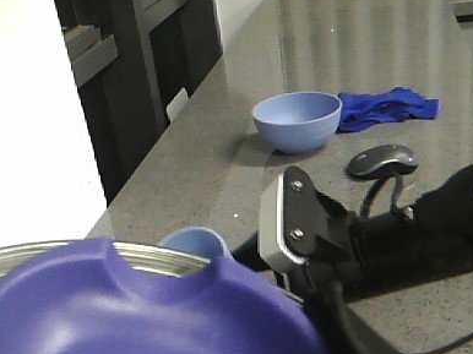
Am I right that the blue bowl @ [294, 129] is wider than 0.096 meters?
Yes.

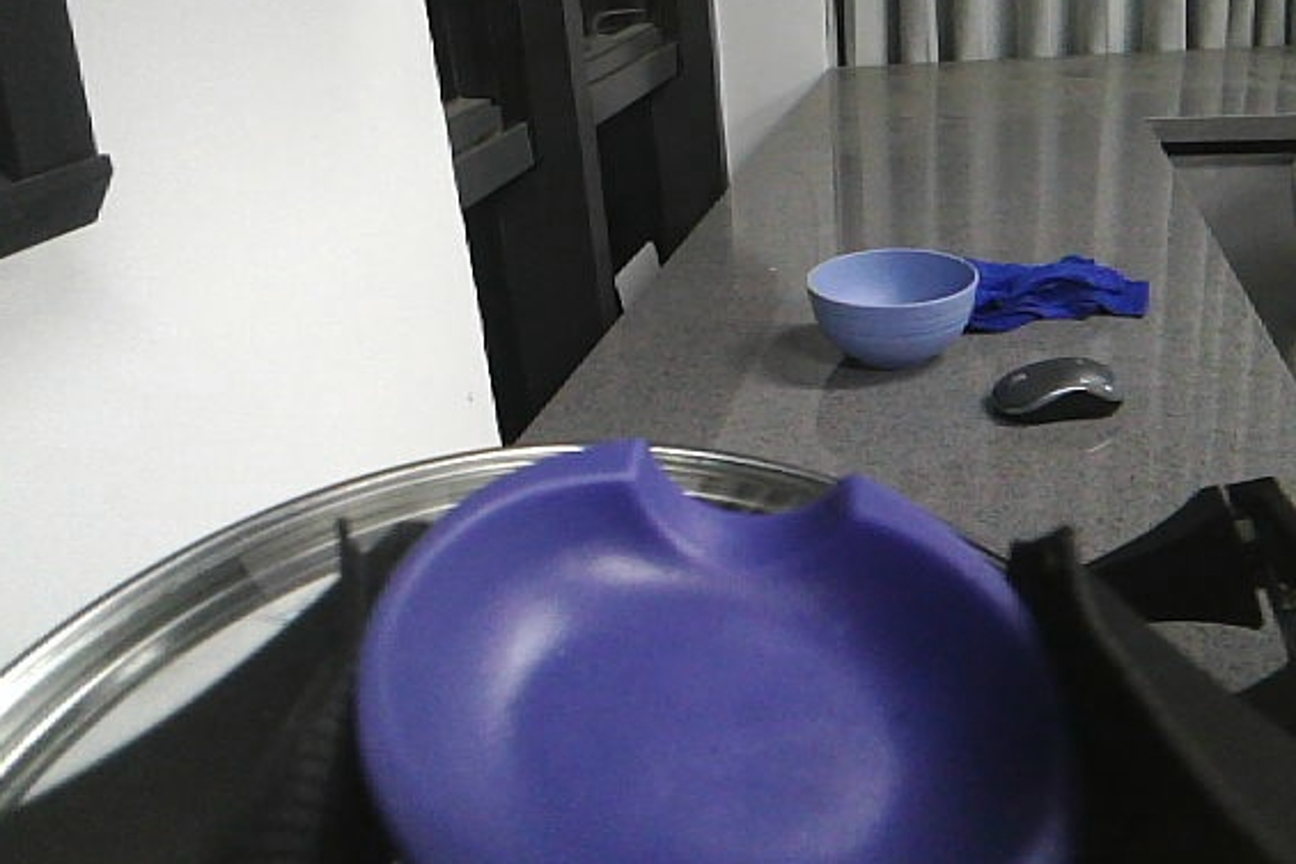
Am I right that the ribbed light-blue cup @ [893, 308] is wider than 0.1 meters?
Yes.

